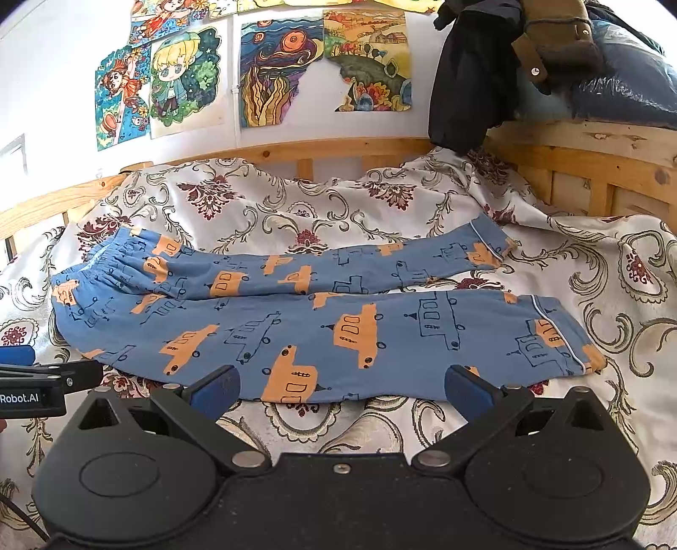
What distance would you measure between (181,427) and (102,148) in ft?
4.469

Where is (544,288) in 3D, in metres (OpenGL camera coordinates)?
(0.231, 0.003, -0.313)

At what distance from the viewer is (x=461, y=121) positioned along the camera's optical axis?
58.1cm

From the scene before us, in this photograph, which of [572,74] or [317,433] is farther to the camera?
[572,74]

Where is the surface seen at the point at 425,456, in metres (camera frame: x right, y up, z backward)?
(0.016, -0.033, -0.055)

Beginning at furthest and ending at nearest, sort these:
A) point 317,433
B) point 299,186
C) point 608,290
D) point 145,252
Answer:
1. point 299,186
2. point 145,252
3. point 608,290
4. point 317,433

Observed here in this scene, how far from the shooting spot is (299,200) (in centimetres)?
61.8

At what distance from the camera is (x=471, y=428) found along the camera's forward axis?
0.211 feet

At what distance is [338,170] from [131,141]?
31.42 inches

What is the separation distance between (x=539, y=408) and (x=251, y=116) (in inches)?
41.38

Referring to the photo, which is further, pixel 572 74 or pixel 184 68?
pixel 184 68

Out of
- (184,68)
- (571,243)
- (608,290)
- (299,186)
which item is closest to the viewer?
(608,290)

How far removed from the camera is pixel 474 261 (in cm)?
40.1

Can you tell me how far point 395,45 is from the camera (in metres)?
0.795

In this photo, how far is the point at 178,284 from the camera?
0.406 metres

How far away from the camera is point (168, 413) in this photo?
0.066 meters

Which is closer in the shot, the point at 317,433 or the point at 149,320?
the point at 317,433

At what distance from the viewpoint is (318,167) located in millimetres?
860

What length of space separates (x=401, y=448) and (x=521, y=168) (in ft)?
2.305

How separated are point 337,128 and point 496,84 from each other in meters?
0.512

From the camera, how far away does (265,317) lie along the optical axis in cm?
33.8

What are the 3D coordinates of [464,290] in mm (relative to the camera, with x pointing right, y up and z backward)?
(131, 0, -327)

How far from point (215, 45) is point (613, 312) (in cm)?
125.5
